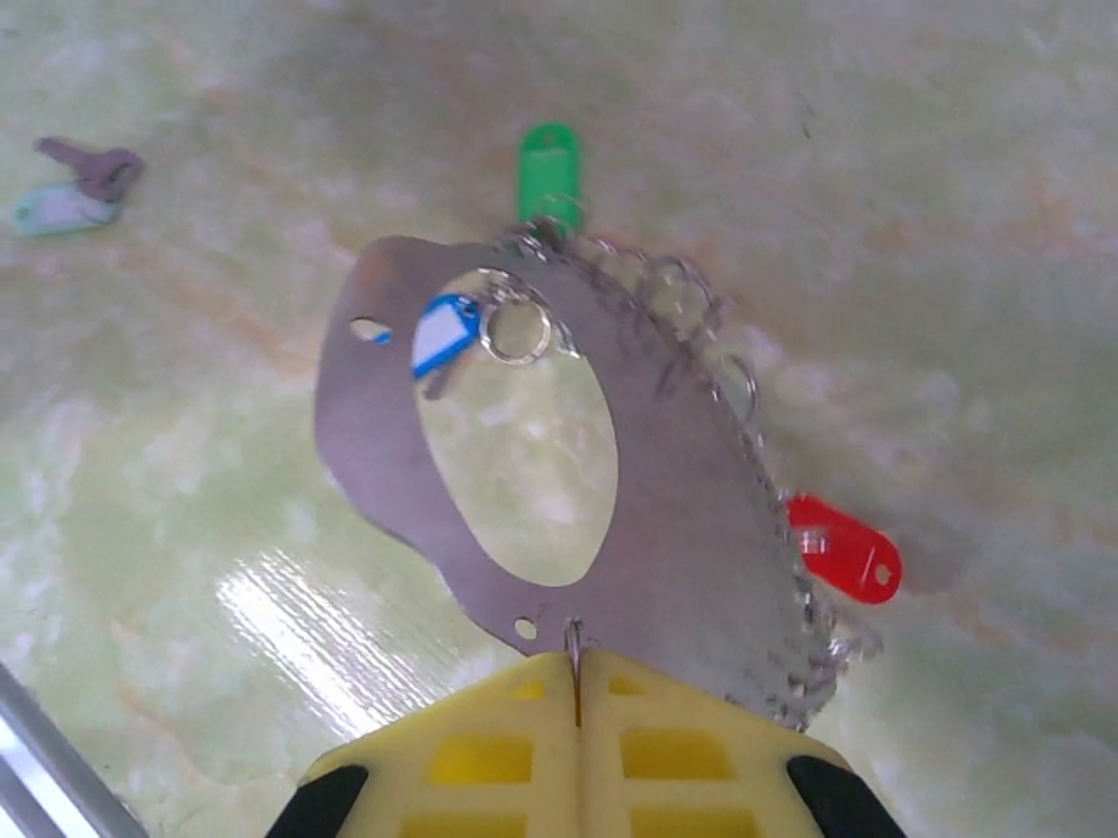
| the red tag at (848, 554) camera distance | 206 millimeters. |
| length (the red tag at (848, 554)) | 36 millimeters. |
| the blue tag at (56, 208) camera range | 277 millimeters. |
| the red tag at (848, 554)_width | 21 millimeters. |
